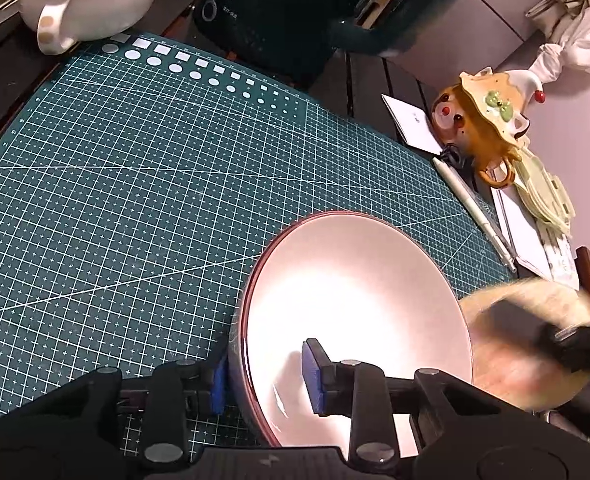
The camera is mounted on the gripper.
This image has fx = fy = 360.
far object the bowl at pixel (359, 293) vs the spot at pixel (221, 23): The spot at pixel (221, 23)
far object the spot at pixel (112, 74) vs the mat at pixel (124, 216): The spot at pixel (112, 74)
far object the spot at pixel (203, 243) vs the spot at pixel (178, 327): The spot at pixel (203, 243)
